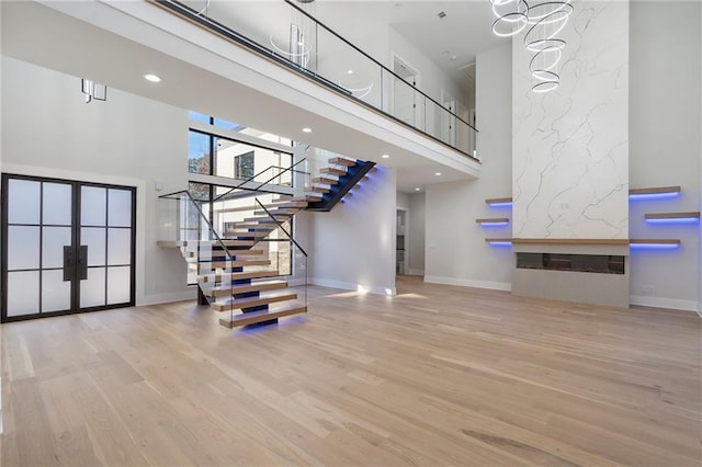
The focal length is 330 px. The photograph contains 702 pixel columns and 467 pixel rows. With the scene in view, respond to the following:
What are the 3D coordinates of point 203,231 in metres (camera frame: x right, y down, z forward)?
(-2.76, -0.03, 6.15)

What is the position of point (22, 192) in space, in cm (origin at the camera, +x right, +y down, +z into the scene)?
(-552, -69, 552)

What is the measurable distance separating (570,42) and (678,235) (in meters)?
4.66

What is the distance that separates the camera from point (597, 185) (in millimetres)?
6992

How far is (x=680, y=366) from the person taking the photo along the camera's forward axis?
3566 millimetres

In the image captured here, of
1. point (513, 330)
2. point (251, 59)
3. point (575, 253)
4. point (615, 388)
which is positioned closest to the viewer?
point (615, 388)

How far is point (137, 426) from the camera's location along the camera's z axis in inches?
94.3

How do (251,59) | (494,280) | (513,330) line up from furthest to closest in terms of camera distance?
(494,280)
(513,330)
(251,59)

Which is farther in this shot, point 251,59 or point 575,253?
point 575,253

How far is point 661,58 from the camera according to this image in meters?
6.80

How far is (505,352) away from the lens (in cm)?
398

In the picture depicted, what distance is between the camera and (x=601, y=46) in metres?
6.95

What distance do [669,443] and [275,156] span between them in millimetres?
9341

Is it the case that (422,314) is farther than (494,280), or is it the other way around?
(494,280)

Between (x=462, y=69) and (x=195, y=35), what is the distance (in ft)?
30.9

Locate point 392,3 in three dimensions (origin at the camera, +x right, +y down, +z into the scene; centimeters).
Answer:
(93, -521, 745)

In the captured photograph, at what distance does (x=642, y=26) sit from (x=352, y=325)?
342 inches

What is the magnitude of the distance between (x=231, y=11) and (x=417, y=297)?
7928mm

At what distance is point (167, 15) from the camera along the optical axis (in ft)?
10.4

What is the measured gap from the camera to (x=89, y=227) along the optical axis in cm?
622

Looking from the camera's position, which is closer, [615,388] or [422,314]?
[615,388]

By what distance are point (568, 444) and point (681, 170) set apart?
23.8 feet

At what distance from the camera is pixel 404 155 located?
6.86 meters
